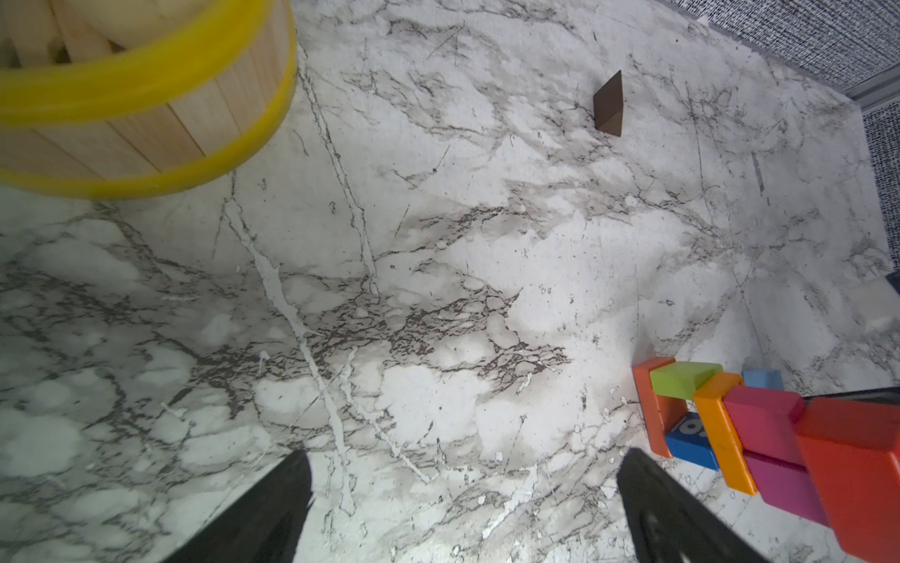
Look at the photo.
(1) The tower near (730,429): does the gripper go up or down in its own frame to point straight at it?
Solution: Down.
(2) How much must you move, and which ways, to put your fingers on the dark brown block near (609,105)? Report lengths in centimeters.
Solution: 11.6 centimeters to the right; 9.8 centimeters up; 21.4 centimeters forward.
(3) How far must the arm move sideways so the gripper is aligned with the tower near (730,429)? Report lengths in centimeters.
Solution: 15.2 centimeters to the right.
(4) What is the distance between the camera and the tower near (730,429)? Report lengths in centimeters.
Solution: 17.7 centimeters.
